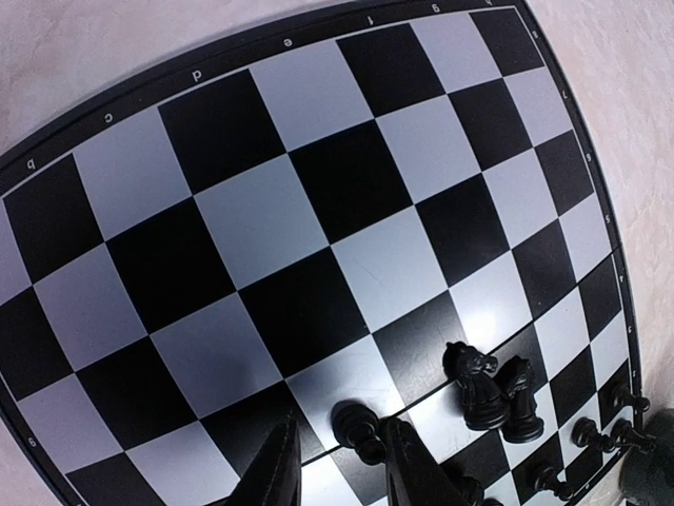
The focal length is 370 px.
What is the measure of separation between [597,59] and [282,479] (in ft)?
0.86

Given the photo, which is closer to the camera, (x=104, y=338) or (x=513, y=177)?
(x=104, y=338)

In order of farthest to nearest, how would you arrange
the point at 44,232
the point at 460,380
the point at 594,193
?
the point at 594,193
the point at 460,380
the point at 44,232

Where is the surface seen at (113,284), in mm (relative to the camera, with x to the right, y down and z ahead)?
(-69, 9, 99)

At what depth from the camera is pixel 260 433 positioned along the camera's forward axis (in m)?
0.11

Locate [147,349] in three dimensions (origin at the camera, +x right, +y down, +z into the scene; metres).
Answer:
(-0.059, 0.030, 0.102)

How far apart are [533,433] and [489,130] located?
0.389 feet

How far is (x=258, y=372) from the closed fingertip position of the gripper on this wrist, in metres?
0.03

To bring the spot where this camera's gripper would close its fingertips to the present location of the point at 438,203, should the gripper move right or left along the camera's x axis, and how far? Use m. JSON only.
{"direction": "right", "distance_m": 0.033}

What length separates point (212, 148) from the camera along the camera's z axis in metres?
0.11

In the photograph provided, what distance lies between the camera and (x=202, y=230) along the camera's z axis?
0.11 metres

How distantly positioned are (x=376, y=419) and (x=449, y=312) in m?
0.04

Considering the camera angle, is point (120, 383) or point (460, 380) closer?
point (120, 383)

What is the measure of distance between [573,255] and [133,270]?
0.17 m

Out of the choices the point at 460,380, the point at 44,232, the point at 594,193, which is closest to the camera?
the point at 44,232

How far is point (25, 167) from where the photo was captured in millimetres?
90

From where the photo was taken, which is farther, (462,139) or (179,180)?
(462,139)

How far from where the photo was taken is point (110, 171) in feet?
0.32

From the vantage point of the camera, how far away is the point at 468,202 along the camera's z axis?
12.7 centimetres

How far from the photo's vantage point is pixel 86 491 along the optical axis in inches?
3.77

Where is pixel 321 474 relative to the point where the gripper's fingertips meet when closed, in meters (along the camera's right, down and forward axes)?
(-0.007, 0.028, 0.022)

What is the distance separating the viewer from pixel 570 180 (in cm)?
14.1

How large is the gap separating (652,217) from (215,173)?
0.846ft

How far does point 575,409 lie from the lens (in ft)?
0.48

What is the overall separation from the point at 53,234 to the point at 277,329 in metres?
0.08

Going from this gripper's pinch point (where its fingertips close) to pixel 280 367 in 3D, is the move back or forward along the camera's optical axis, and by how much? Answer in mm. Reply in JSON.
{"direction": "forward", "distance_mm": 18}

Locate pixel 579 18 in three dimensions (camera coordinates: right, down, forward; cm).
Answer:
(15.3, -14.9, 16.8)
